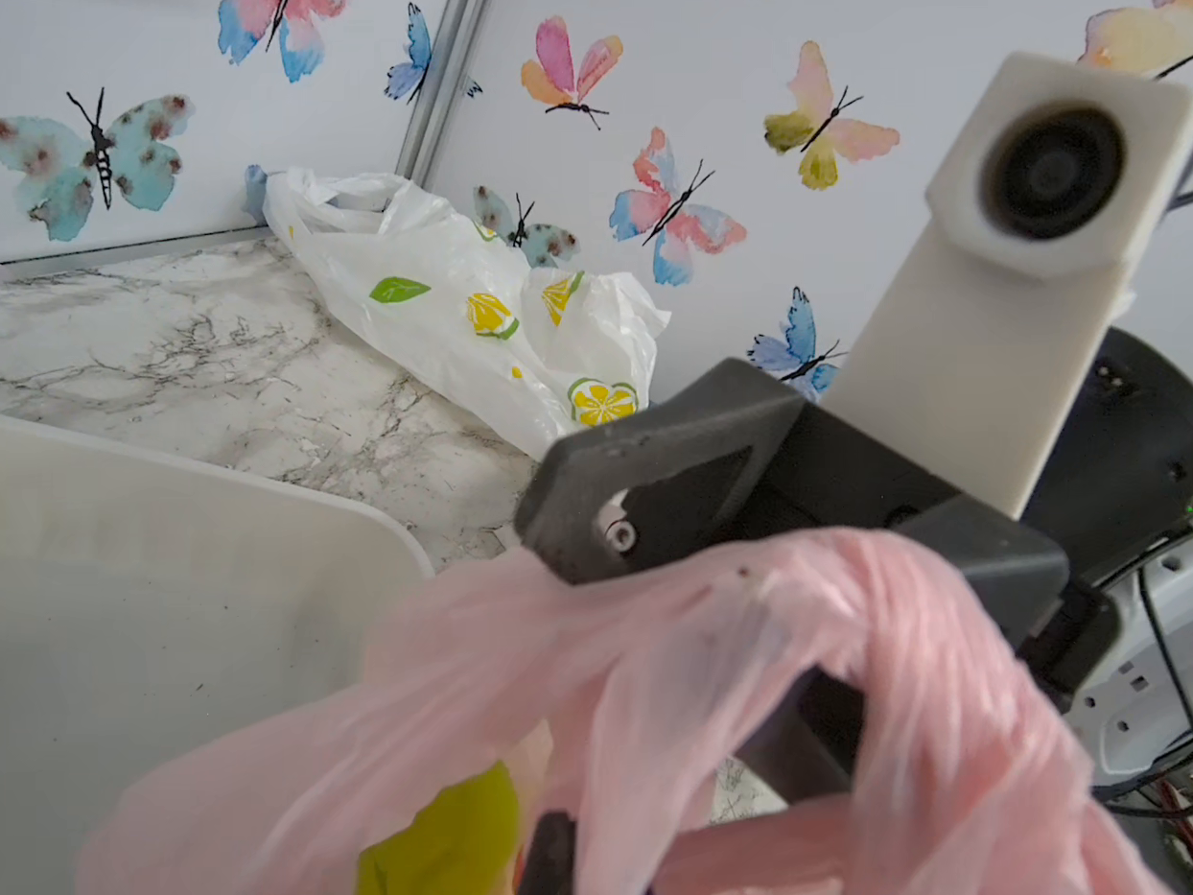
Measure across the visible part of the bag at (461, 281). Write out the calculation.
Actual size ≈ 15.4 cm
Opposite edges: (420, 379), (484, 228)
Size in the image = sqrt((484 - 420)^2 + (379 - 228)^2) = 164 px
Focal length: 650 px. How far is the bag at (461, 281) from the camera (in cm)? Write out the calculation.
Depth = focal length * actual size / size in the image = 650 * 15.4 / 164 = 61.0 cm
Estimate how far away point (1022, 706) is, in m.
0.079
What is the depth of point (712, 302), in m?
0.751
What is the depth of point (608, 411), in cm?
55.5
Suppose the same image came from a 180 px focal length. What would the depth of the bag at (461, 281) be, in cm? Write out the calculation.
Depth = focal length * actual size / size in the image = 180 * 15.4 / 164 = 16.9 cm
